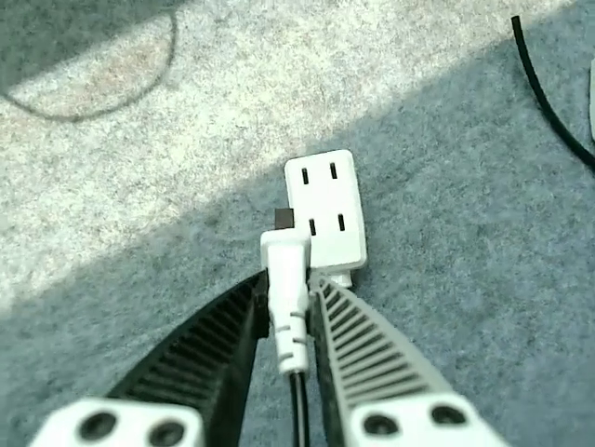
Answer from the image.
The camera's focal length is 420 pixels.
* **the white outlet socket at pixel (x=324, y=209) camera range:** 172 mm
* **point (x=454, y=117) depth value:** 214 mm
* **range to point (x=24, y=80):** 193 mm
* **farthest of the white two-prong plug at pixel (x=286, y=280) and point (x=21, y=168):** Point (x=21, y=168)
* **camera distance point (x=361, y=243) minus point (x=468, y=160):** -41 mm
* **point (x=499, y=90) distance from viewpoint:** 220 mm
